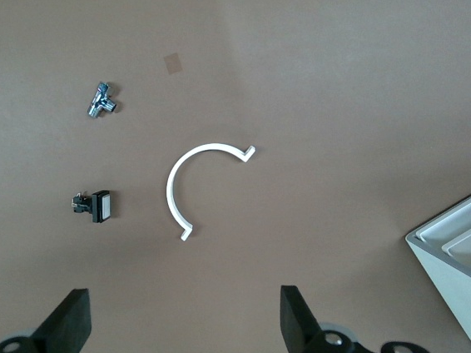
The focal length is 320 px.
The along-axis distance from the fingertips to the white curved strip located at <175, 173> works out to 37.7 cm.
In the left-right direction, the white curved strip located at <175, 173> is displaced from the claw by 4.4 cm left.
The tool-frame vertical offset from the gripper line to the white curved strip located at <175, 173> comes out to 2.6 cm up.
